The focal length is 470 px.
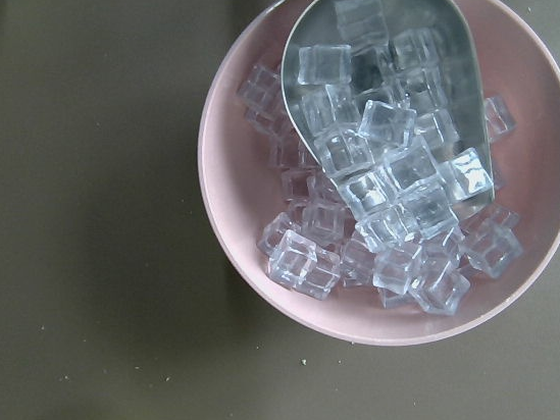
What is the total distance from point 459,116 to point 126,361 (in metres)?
0.276

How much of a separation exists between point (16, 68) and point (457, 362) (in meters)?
0.386

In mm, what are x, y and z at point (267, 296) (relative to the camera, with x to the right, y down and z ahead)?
(-6, 45, 245)

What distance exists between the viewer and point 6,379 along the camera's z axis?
1.124 feet

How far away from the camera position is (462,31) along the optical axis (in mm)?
232

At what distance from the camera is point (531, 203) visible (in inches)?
10.56

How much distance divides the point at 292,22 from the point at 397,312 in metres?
0.177

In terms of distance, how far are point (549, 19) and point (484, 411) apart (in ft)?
0.947

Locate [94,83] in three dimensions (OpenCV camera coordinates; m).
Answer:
(-0.136, -0.093, 0.349)

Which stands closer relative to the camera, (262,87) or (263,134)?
(262,87)

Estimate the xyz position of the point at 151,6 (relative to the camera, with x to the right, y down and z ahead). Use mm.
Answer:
(-94, -150, 350)

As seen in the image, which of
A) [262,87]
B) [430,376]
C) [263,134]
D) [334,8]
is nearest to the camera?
[334,8]

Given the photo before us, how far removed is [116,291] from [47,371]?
77mm

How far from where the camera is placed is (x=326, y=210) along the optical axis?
28.7 centimetres

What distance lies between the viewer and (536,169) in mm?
270

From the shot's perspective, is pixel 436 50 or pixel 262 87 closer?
pixel 436 50

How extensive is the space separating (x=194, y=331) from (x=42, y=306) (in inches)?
4.42

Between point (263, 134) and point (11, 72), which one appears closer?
point (263, 134)

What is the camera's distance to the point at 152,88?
0.348m

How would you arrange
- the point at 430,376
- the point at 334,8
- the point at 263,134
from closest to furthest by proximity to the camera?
the point at 334,8
the point at 263,134
the point at 430,376

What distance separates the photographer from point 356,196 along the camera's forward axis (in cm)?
25.9

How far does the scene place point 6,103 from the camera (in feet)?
1.149

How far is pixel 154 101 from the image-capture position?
1.140 ft
